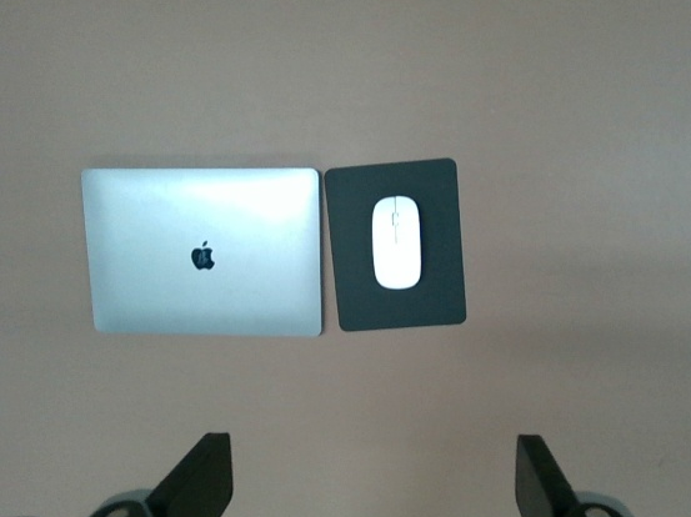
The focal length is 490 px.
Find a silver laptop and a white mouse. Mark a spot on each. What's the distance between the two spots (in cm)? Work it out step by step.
Silver laptop: pixel (201, 251), depth ≈ 61.7 cm
White mouse: pixel (395, 215), depth ≈ 59.1 cm
Difference across the image ≈ 25.2 cm
Depth difference = 61.7 − 59.1 = 2.6 cm
Total distance = √(difference across the image² + depth difference²) = √(25.2² + 2.6²) = 25.3 cm
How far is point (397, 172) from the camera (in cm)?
60.0
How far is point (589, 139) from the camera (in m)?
0.585
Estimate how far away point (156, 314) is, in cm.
63.4
